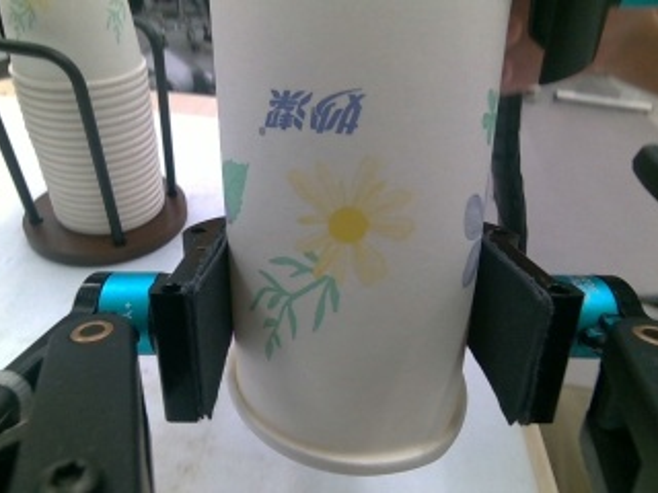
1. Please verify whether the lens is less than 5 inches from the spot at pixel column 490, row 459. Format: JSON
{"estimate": false}
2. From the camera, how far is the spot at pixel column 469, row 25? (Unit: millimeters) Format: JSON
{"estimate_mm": 66}
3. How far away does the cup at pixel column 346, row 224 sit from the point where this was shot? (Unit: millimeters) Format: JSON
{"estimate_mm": 74}
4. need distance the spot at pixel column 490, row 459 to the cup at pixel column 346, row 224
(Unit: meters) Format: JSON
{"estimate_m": 0.174}
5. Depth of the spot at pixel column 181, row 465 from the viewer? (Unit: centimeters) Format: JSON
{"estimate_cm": 18.3}
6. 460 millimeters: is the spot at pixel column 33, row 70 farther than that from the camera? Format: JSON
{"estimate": false}
